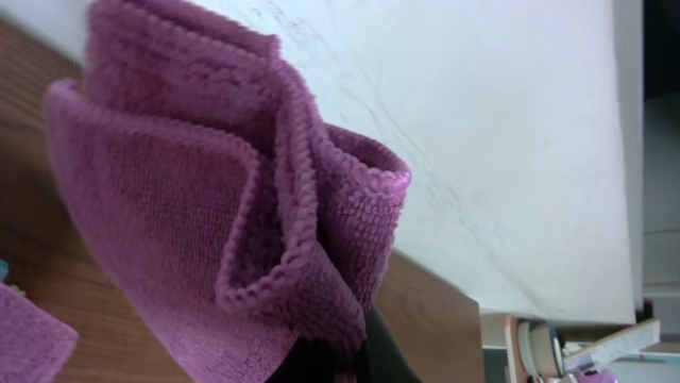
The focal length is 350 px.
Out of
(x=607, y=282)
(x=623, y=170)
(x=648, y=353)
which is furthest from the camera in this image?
(x=648, y=353)

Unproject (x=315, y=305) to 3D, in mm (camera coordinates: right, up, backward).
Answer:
(-5, -22, -67)

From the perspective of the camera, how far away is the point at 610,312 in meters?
1.127

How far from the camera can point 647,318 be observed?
1.204 m

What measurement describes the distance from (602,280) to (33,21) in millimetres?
1121

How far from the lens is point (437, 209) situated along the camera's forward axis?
21.68 inches

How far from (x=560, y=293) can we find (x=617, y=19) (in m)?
0.886

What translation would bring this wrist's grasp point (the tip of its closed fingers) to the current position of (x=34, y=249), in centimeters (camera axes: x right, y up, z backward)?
(-21.1, -0.6, -14.0)

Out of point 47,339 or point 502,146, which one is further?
point 502,146

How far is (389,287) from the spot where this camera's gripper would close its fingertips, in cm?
52.9

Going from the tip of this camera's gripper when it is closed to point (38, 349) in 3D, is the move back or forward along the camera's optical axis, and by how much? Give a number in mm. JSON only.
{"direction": "forward", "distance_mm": 62}

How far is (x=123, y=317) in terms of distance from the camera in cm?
26.9

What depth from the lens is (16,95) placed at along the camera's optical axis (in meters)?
0.245

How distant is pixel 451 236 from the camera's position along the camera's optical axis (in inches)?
25.14

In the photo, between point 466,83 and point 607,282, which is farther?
point 607,282

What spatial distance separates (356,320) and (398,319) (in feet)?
1.892

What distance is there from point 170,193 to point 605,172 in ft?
1.783

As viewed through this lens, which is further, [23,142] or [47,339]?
[23,142]

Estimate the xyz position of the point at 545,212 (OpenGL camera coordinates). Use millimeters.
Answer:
(332, -32, -561)

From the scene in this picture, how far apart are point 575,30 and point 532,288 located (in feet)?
2.673

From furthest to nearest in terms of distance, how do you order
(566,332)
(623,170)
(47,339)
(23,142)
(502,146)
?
(566,332), (623,170), (502,146), (23,142), (47,339)

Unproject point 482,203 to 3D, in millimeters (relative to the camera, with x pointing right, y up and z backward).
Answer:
(219, -18, -539)

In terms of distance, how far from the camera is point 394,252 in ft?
2.124

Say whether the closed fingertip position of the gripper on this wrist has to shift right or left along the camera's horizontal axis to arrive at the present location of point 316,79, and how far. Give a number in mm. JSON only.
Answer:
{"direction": "left", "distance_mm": 25}

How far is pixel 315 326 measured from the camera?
6.8 cm

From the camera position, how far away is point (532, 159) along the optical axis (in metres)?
0.438

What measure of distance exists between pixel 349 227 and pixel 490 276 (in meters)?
0.868
